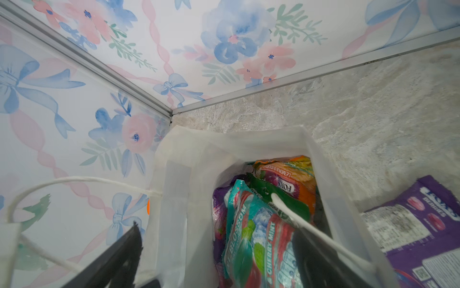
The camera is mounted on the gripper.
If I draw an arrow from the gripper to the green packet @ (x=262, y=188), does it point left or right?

Right.

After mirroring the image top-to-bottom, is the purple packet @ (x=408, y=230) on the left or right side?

Right.

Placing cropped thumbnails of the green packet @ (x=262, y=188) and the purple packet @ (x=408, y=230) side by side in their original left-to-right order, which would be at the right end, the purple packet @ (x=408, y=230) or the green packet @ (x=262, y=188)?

The purple packet.

